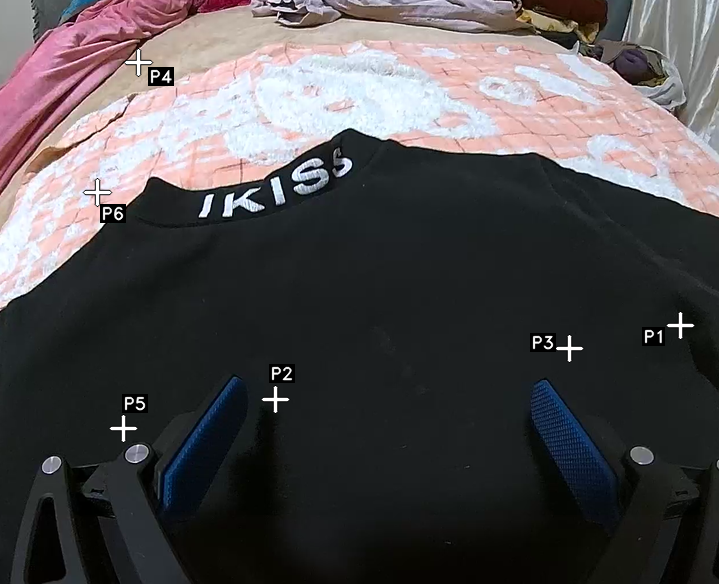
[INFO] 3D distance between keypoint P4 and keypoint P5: 86.4 centimetres
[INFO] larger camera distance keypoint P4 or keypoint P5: keypoint P4
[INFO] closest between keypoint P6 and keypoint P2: keypoint P2
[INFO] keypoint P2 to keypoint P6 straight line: 26.0 centimetres
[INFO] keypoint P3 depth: 12.9 centimetres
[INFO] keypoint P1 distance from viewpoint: 12.6 centimetres
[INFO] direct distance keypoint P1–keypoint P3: 7.8 centimetres
